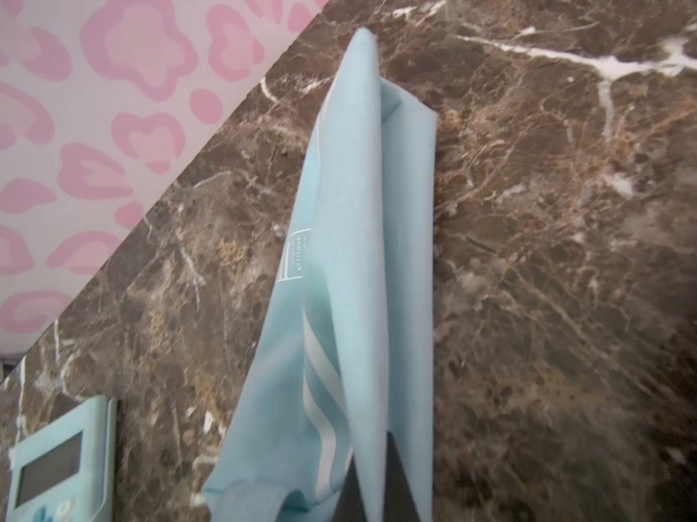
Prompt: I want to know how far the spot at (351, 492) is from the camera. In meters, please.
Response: ~0.067 meters

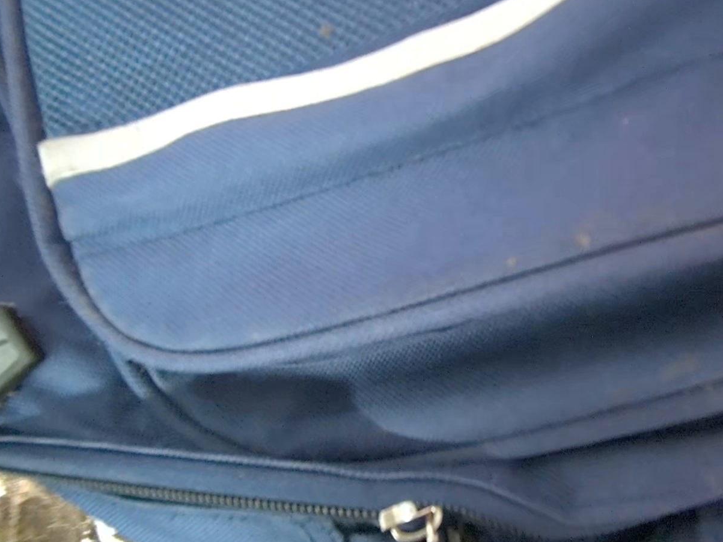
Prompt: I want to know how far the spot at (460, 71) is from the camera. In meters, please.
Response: ~0.068 meters

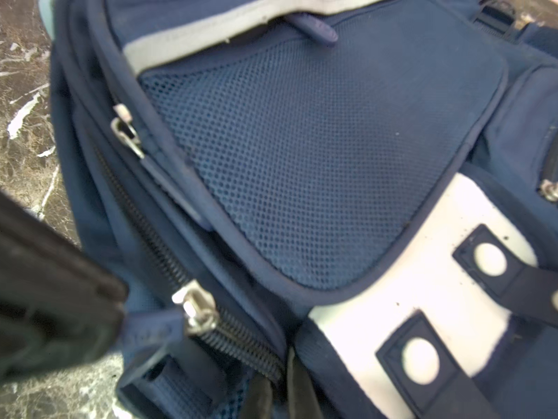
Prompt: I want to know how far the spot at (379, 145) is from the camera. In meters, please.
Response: ~0.104 meters

